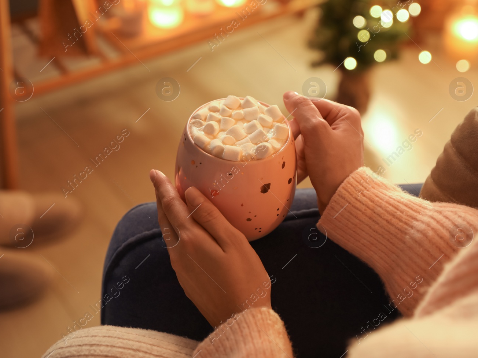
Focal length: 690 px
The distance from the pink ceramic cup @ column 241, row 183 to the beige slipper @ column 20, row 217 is fifty-five centimetres.
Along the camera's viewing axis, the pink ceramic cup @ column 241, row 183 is fifty-seven centimetres out.
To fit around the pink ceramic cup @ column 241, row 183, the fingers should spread ten centimetres.
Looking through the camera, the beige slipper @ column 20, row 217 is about one hundred one centimetres away.
